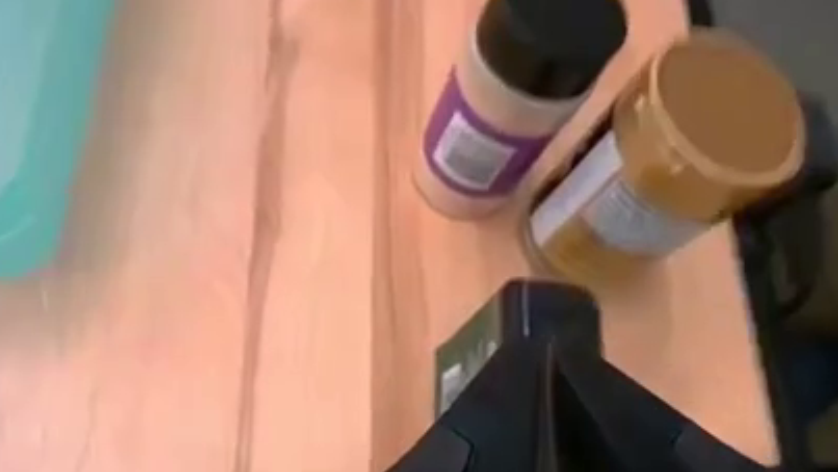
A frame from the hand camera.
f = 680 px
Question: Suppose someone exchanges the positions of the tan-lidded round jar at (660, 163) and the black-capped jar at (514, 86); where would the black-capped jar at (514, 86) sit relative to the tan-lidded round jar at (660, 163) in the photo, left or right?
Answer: right

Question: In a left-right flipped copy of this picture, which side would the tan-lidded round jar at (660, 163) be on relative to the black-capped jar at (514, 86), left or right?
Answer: left

